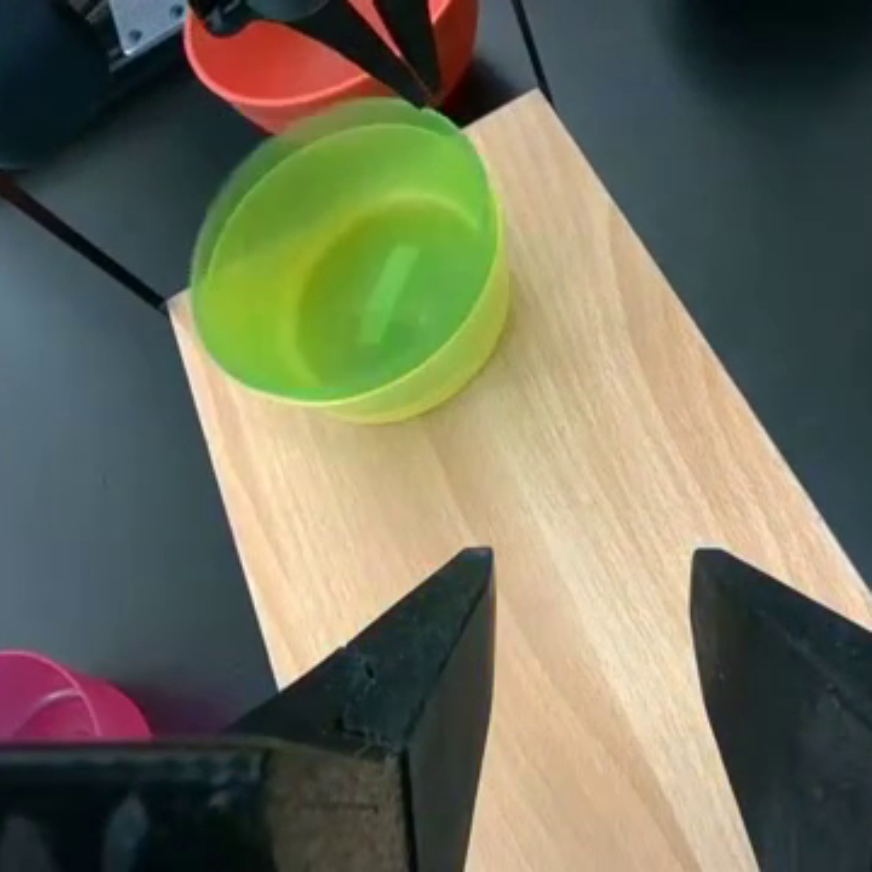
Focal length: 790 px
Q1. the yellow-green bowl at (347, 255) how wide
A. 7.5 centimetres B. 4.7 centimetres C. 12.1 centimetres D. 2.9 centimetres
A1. C.

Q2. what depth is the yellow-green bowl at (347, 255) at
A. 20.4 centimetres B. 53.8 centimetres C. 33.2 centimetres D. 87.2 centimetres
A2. C.

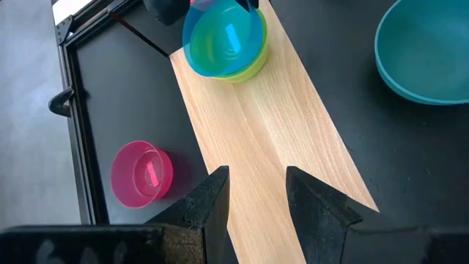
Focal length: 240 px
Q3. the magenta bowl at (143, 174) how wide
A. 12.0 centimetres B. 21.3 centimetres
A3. A.

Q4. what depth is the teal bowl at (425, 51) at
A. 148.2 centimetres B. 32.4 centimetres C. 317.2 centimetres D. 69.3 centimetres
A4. B.

